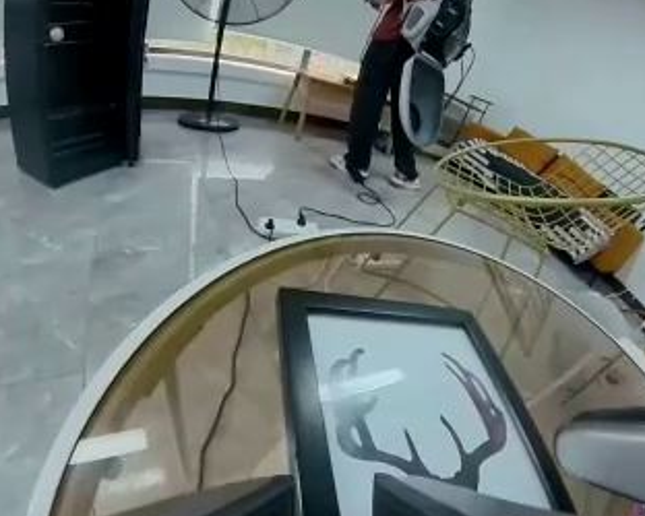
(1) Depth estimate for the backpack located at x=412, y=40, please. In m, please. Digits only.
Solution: 1.36
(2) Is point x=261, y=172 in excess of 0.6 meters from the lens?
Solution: yes
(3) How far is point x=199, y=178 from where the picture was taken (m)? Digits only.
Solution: 1.34
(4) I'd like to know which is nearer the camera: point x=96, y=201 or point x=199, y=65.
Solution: point x=96, y=201
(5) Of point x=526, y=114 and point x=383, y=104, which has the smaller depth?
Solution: point x=383, y=104
